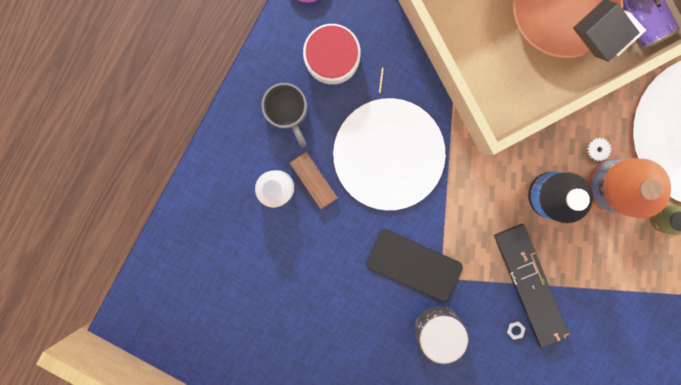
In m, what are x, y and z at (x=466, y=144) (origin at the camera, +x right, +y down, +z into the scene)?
(0.203, -0.077, 2.610)

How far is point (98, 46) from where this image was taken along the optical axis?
3419 mm

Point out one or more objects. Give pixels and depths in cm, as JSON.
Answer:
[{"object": "bottle", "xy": [630, 187], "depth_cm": 233.9}, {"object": "jar", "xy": [332, 54], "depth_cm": 247.1}]

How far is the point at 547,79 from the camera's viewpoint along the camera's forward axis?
8.546 feet

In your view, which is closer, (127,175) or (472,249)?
(472,249)

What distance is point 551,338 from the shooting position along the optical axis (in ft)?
8.46

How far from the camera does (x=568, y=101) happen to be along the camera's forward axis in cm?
248.9

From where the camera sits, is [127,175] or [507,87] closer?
[507,87]

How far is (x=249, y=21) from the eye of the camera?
3417 millimetres

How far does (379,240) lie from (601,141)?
38.8cm

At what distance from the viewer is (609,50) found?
2.43 metres

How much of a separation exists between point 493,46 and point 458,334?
0.47 meters

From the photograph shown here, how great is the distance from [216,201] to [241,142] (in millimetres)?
104

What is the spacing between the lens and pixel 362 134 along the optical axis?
2606 millimetres

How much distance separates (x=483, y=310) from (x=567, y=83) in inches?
15.29

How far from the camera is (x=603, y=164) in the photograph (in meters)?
2.56

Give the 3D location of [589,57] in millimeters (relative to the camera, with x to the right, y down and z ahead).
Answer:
(398, -217, 2604)
